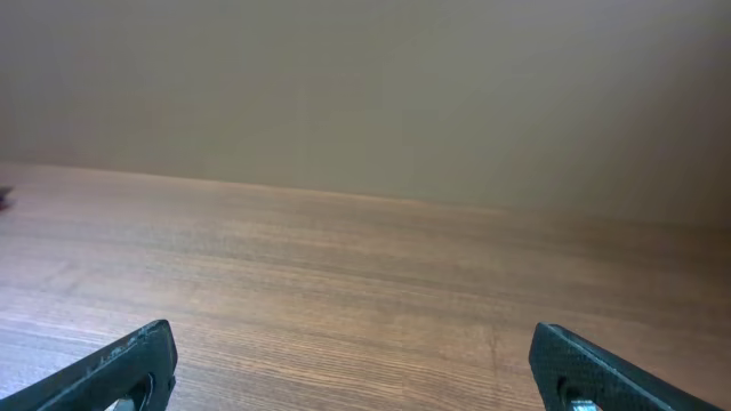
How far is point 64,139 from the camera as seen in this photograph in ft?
2.306

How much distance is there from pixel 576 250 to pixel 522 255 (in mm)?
80

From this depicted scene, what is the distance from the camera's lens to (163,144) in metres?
0.669

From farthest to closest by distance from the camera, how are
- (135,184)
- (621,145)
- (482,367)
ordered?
(135,184) → (621,145) → (482,367)

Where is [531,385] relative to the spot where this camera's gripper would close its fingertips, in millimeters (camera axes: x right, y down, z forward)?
(140, 115, 209)

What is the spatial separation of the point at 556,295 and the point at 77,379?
44.4 cm

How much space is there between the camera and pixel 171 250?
467 millimetres

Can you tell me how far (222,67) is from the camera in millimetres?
586

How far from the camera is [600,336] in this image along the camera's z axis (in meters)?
0.355

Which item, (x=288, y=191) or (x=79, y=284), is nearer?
(x=79, y=284)

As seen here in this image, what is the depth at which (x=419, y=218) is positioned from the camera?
0.568 meters

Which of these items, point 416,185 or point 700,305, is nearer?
point 700,305

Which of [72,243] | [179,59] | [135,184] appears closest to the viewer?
[72,243]

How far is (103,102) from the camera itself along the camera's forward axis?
2.140 feet

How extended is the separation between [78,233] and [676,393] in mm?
618

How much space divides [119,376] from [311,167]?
57.6 centimetres

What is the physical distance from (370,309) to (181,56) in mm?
502

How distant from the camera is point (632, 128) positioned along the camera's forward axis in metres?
0.523

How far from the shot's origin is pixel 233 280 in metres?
0.417

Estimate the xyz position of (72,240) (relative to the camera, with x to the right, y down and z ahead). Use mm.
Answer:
(-381, 47, 483)

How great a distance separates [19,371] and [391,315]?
0.318 m

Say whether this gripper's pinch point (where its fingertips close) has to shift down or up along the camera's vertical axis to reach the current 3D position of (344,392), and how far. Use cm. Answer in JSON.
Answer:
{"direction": "down", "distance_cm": 11.4}

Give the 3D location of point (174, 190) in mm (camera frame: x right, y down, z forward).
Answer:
(-324, -24, 636)

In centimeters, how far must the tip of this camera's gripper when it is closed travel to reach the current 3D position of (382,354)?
25.5

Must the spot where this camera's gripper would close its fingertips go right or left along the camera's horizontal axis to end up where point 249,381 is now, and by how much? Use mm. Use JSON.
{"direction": "left", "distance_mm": 91}

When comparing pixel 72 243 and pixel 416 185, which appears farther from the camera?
pixel 416 185

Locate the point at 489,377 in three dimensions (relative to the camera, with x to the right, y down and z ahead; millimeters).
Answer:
(107, 145, 309)
